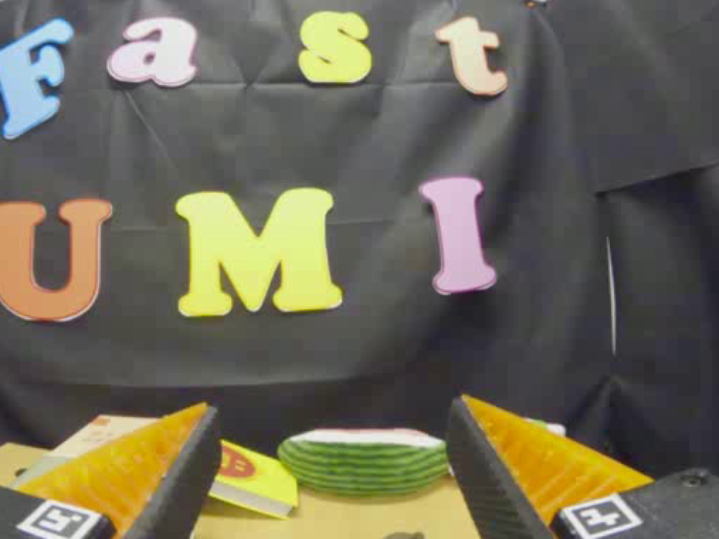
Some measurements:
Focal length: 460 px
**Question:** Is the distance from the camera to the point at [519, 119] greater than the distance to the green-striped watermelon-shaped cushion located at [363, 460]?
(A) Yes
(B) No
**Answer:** A

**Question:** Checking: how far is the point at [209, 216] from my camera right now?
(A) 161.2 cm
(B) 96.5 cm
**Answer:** B

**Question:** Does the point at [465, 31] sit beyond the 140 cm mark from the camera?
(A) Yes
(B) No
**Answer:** B

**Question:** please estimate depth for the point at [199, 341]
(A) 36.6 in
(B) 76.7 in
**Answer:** A

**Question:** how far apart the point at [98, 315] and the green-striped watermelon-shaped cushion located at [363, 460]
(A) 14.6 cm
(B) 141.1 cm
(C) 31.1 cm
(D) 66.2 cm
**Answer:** D

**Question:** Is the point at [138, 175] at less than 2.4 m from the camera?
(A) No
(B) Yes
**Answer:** B

